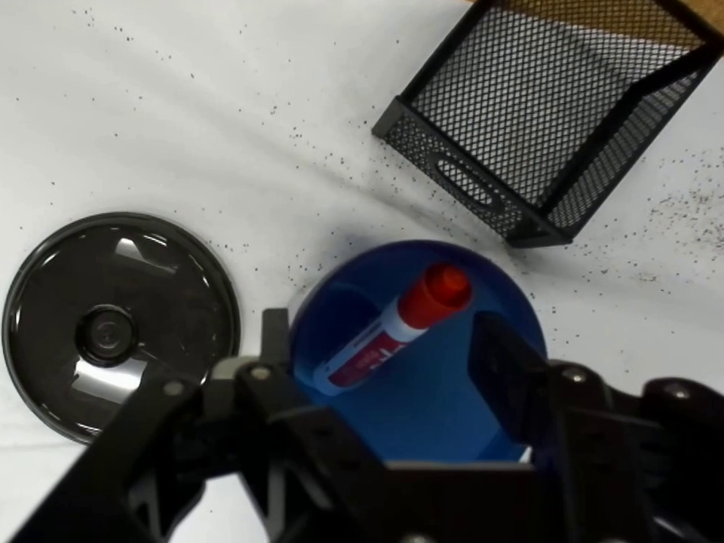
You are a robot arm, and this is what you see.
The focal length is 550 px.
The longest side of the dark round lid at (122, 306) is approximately 4.6 inches.
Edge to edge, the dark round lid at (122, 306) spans 3.3 inches.
